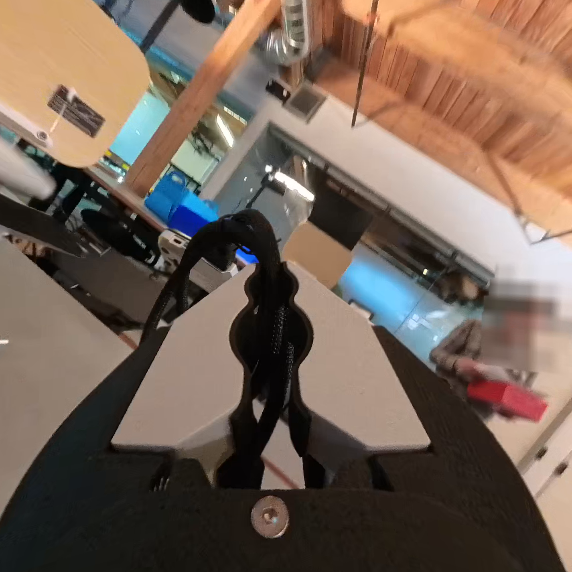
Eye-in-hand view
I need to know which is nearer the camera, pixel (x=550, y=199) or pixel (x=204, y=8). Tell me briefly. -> Pixel (x=204, y=8) is in front.
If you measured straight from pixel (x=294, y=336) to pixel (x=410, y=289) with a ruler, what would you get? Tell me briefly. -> Around 4.0 m.
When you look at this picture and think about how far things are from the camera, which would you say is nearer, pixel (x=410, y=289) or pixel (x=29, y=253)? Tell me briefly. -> Pretty sure it's pixel (x=29, y=253).
